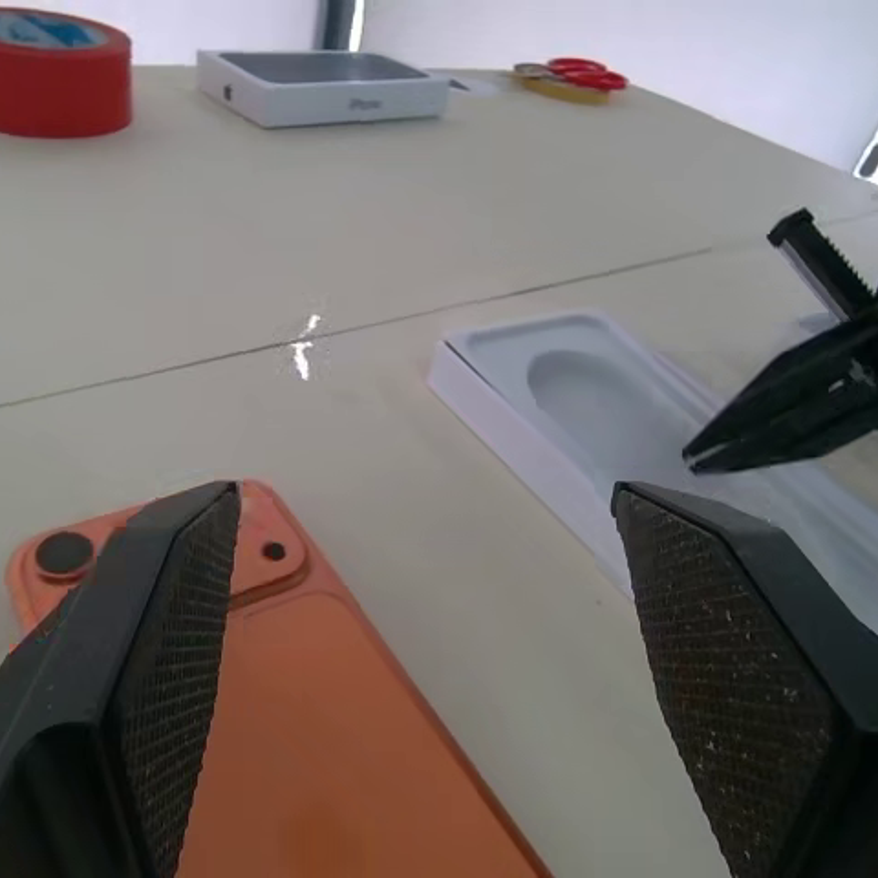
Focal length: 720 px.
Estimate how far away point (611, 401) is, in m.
0.302
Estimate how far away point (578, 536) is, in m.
0.243
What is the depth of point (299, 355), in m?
0.303
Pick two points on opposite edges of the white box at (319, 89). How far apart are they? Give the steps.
Physical size ≈ 20.8 cm
Edges: (200, 89), (449, 89)
Size in the image = 449 - 200 = 249 px
